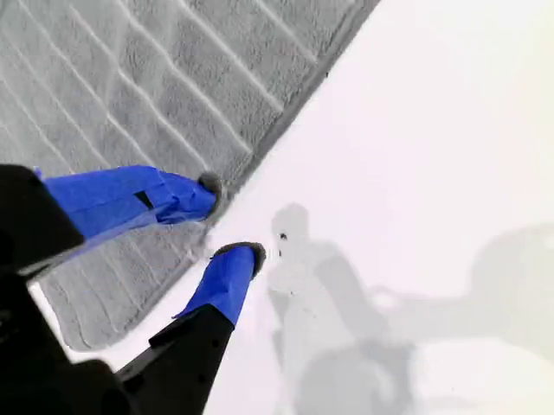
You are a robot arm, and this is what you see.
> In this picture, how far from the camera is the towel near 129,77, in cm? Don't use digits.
Twenty-two centimetres.
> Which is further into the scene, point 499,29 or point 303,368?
Point 303,368.
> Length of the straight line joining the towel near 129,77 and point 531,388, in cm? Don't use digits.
Twenty-four centimetres.
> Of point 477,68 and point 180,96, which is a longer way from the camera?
Point 180,96.
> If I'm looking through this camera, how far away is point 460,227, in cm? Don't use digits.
Sixteen centimetres.
